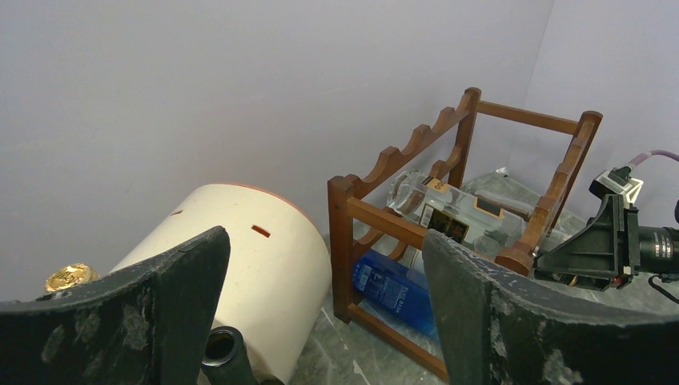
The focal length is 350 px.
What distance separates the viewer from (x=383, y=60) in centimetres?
61.1

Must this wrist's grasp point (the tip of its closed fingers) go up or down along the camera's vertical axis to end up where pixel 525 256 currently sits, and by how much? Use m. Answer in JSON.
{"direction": "down", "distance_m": 0.038}

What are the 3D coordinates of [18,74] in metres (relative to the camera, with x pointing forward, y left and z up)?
(0.395, 0.370, 0.139)

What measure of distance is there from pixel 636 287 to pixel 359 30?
655mm

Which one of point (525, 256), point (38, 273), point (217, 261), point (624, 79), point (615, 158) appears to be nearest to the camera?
point (217, 261)

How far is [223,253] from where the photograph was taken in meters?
0.141

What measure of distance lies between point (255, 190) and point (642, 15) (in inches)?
29.20

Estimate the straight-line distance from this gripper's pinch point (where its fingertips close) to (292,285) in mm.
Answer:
254

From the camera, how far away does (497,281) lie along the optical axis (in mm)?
88

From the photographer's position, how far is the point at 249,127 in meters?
0.557

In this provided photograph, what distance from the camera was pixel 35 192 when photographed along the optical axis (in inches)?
18.10

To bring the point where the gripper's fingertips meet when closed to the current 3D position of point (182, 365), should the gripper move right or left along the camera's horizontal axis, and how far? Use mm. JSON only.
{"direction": "left", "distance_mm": 42}

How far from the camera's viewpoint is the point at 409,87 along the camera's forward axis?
668 mm

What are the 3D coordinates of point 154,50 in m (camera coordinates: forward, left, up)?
(0.446, 0.240, 0.188)

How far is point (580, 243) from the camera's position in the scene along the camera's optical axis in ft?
1.352

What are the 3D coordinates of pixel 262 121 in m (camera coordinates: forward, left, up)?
(0.561, 0.124, 0.119)

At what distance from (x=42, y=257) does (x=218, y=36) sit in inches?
16.23

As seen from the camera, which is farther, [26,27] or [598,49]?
[598,49]

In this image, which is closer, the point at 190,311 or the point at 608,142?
the point at 190,311

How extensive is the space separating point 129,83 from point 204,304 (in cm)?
44.1

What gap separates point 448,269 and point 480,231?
39.8 cm

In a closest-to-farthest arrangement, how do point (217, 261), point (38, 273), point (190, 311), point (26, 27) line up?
point (190, 311) → point (217, 261) → point (26, 27) → point (38, 273)

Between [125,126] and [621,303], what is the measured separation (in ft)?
2.717

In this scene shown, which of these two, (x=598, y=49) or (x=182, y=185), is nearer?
(x=182, y=185)

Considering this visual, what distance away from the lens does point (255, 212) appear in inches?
15.84

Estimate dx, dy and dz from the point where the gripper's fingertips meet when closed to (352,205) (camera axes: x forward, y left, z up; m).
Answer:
(0.260, -0.023, 0.004)

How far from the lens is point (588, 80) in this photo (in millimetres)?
714
